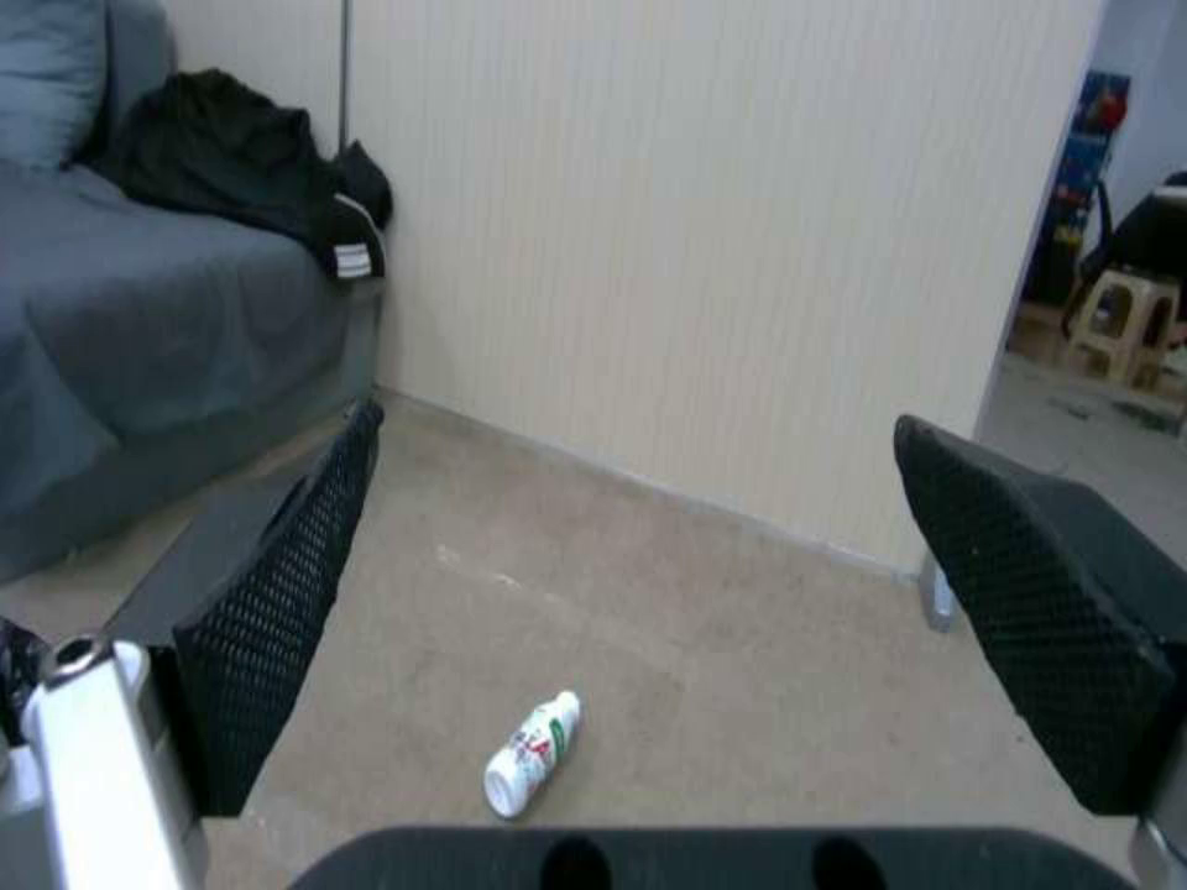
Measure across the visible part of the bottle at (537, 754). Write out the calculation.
Physical span: about 5.6 cm
Endpoints: (512, 735), (556, 769)
Apparent span = sqrt((556 - 512)^2 + (769 - 735)^2) = 56 px
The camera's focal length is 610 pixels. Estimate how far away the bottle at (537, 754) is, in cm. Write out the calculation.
Distance = focal length * physical span / apparent span = 610 * 5.6 / 56 = 61.0 cm
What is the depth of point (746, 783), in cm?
71.0
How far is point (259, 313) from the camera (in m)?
0.966
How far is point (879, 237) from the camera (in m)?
1.067
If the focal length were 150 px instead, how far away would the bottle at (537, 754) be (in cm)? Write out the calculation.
Distance = focal length * physical span / apparent span = 150 * 5.6 / 56 = 15.0 cm
